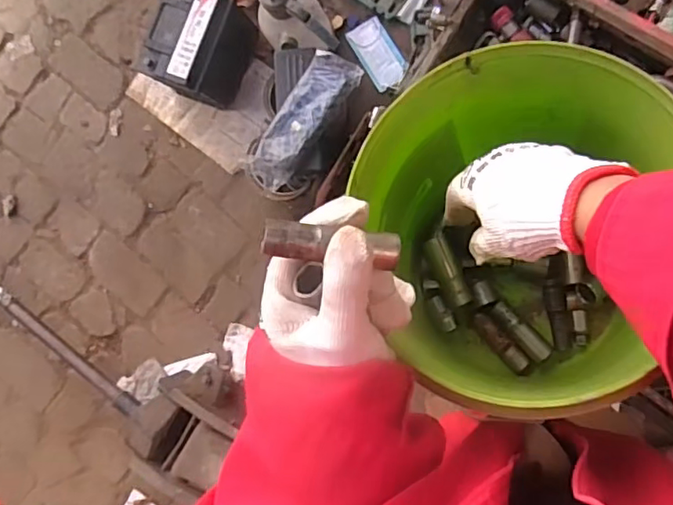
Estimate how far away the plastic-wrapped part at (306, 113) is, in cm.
119.1
